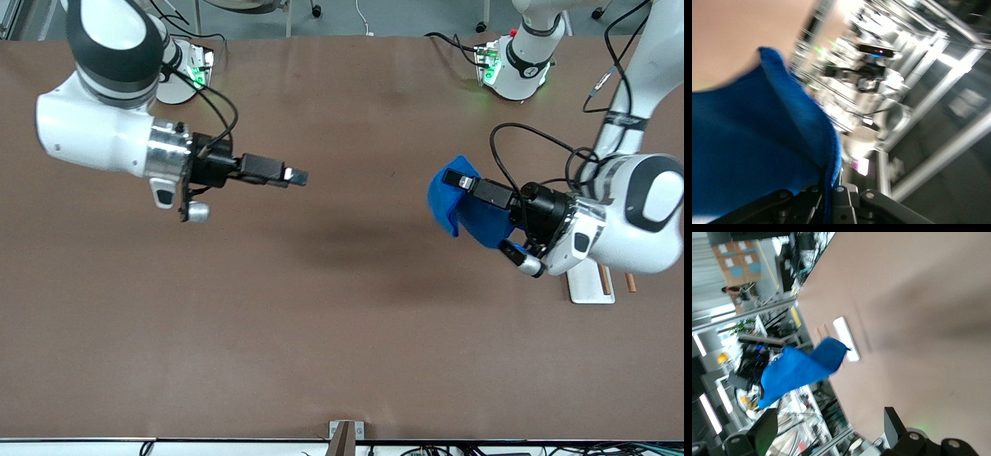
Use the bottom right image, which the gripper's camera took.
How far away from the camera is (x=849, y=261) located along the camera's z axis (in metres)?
0.737

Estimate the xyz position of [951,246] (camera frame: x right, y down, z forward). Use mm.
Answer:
(253, -229, 415)

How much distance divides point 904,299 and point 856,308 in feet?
0.905

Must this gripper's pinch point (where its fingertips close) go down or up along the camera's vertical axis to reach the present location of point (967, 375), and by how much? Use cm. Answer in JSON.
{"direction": "down", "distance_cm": 2.5}

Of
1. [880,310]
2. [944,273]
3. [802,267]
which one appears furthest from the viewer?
[802,267]

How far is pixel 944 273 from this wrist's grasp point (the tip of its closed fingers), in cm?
45.9

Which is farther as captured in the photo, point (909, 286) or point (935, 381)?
point (935, 381)

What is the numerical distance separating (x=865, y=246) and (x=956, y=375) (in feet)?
1.696

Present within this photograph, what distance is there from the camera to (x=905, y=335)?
641 millimetres

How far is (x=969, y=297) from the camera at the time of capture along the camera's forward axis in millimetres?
425

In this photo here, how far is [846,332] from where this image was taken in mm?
974

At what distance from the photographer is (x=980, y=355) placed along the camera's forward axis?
0.455 meters

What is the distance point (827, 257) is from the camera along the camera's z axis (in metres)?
0.860

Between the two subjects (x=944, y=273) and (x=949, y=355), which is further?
(x=949, y=355)

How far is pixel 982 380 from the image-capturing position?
47.2cm

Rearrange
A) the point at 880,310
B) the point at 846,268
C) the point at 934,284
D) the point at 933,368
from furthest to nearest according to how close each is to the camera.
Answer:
the point at 846,268 → the point at 880,310 → the point at 933,368 → the point at 934,284

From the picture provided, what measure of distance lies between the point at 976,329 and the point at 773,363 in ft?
1.636

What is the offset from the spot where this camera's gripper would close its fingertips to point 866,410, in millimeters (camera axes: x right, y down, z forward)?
(164, 366, 995)

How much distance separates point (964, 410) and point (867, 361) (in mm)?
463

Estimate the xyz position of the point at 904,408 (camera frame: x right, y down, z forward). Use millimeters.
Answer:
(278, 286, 810)

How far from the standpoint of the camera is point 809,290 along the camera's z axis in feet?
3.867

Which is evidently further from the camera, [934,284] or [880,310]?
[880,310]

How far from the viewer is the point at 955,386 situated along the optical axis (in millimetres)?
550

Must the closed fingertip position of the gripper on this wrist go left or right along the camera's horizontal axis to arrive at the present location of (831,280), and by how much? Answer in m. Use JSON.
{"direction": "left", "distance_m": 0.048}

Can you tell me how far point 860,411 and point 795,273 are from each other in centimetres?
104.7

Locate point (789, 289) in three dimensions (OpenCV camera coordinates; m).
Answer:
(-0.392, -0.403, 1.315)

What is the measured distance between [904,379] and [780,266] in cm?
102.6
